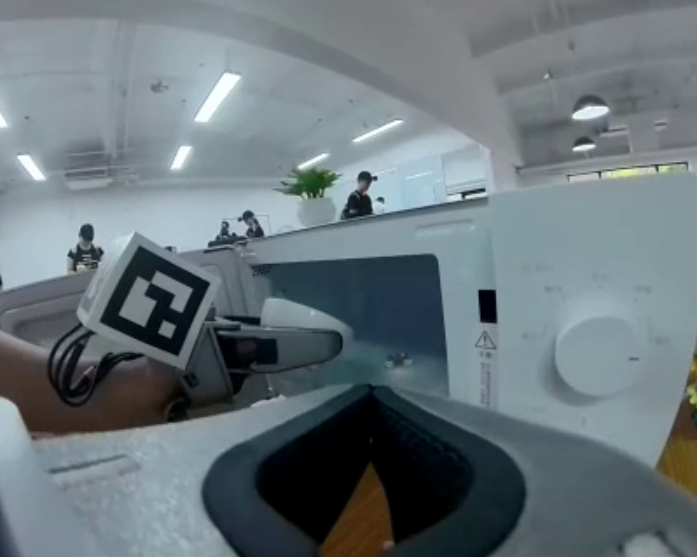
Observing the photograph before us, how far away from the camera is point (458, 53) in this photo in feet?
8.18

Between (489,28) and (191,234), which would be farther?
(191,234)

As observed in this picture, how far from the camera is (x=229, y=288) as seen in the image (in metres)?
0.36

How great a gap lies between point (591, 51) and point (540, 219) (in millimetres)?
5121

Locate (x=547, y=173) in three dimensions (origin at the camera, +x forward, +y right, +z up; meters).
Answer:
(4.393, 4.163, 2.183)

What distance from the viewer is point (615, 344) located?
0.07 m

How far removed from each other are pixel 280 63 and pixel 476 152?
3544 millimetres

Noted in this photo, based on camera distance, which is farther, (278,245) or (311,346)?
(278,245)

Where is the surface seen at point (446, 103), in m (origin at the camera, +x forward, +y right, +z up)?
(2.318, 0.999, 1.837)

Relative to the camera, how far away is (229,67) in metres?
2.68

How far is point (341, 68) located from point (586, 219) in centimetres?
203.3

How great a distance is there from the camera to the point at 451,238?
16.2 centimetres

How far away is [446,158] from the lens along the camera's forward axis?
4.44 metres

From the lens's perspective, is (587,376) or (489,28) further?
(489,28)

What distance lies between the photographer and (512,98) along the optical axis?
11.632ft

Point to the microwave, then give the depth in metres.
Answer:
(608, 252), 0.080 metres

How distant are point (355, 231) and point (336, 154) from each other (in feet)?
19.07

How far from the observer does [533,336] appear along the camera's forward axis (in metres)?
0.11
